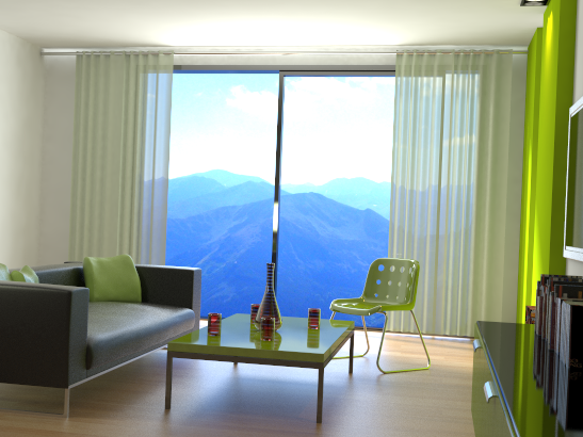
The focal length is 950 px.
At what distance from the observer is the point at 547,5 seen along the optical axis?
703cm

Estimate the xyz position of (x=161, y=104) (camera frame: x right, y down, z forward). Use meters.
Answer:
(-1.26, -1.10, 9.10)

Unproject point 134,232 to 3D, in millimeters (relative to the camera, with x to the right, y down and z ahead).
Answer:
(-1528, 140, 9130)

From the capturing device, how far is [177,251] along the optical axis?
15052mm

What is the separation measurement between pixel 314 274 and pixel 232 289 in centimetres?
134

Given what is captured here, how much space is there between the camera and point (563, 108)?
6238 mm

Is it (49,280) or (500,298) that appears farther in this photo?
(500,298)

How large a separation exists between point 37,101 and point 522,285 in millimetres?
4921

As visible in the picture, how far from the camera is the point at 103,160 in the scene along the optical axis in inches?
363

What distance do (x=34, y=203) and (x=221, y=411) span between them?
509 cm

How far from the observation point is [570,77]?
6.23 m

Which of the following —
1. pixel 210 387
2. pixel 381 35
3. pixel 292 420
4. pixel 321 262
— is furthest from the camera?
pixel 321 262

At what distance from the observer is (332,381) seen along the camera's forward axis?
6.00m

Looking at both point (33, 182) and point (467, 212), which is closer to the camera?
point (467, 212)

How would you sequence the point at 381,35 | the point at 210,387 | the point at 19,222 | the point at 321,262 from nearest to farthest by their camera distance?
the point at 210,387 < the point at 381,35 < the point at 19,222 < the point at 321,262

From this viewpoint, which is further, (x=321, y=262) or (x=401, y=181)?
(x=321, y=262)

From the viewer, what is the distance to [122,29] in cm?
829

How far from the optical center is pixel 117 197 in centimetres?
915

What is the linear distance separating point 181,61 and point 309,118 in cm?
618

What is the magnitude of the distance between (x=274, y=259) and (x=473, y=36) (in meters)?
2.72

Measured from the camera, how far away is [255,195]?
15.3 meters

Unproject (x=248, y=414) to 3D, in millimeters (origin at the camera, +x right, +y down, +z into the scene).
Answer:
(-220, 1003, 4841)

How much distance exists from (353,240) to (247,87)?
117 inches
